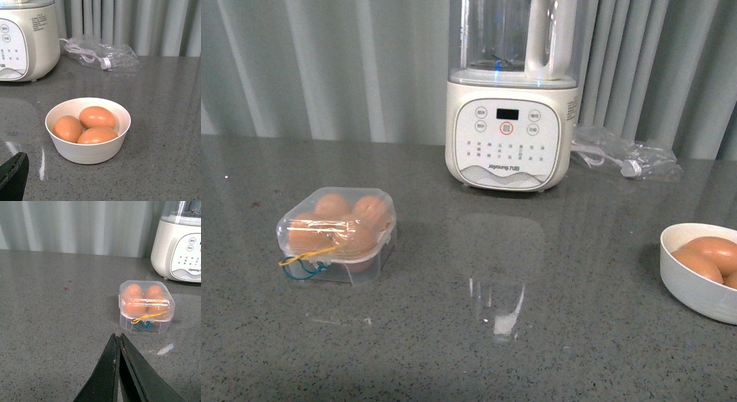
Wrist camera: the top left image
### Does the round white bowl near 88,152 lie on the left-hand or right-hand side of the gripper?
left

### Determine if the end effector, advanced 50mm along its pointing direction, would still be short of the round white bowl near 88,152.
yes

